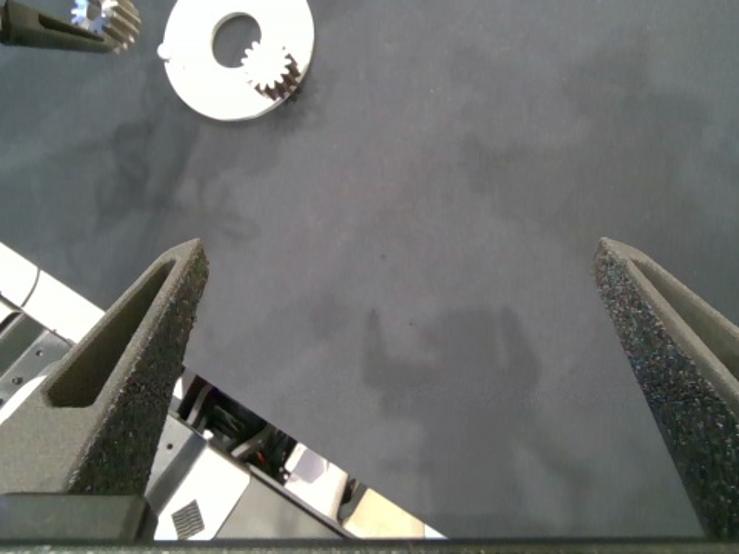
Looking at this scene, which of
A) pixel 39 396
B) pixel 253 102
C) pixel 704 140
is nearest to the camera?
pixel 39 396

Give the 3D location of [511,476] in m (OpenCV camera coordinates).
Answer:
(0.107, 0.151, 0.380)

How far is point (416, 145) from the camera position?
399 millimetres

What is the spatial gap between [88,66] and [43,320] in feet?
0.83

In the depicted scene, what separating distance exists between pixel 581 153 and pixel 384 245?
0.16 meters

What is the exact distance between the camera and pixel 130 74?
0.45 meters

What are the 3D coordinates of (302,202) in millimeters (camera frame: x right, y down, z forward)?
(-56, -62, 415)

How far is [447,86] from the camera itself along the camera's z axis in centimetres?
39.5

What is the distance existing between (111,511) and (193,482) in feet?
1.30

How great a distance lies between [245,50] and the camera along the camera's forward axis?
42.6 cm

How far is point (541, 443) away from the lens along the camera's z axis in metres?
0.38

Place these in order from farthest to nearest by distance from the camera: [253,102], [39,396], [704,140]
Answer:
[253,102] → [704,140] → [39,396]

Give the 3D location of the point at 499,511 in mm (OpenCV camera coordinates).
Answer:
(98, 178, 381)

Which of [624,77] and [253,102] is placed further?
[253,102]

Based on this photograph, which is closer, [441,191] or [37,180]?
[441,191]

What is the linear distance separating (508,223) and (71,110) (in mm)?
410

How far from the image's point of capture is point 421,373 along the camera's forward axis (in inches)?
15.53

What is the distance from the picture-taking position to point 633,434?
0.37 metres

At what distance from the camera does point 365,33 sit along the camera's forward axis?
1.340 ft

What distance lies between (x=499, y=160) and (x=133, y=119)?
324mm

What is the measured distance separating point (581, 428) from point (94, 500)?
1.227 ft

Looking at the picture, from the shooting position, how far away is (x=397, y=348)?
15.68 inches

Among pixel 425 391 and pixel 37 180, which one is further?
pixel 37 180
